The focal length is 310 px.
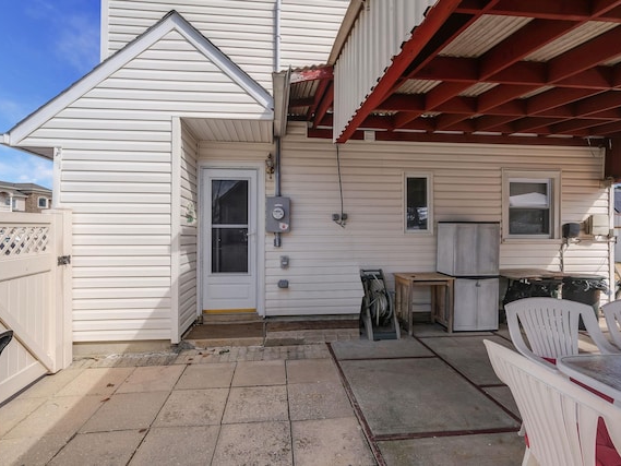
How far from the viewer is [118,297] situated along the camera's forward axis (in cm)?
361

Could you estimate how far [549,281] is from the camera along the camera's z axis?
4827mm

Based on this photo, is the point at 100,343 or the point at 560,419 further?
the point at 100,343

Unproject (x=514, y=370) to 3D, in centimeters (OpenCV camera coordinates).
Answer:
(90, 61, 142)

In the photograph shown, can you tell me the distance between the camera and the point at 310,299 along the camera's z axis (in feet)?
15.3

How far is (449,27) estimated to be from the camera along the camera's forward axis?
2.18 metres

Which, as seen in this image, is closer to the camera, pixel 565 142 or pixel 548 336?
pixel 548 336

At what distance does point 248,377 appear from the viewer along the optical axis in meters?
3.17

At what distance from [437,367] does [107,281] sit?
3.84 meters

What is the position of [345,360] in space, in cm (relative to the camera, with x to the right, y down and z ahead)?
(39, 144, 355)

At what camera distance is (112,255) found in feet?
11.8

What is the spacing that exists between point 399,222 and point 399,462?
135 inches

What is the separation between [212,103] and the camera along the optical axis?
3.64 meters

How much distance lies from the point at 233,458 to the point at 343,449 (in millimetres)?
738

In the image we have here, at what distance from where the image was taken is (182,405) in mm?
2656

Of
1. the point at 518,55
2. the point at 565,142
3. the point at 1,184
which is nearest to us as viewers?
the point at 518,55

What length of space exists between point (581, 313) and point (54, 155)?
5.34 meters

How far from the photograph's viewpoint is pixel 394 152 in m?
4.90

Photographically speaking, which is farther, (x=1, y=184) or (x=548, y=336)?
(x=1, y=184)

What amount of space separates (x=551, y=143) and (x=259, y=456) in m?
6.01

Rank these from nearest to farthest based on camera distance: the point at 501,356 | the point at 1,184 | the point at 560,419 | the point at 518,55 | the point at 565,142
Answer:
the point at 560,419 → the point at 501,356 → the point at 518,55 → the point at 565,142 → the point at 1,184

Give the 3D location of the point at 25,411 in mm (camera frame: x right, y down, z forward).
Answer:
(-2352, 1477, 2515)

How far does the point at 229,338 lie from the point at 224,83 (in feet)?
10.1
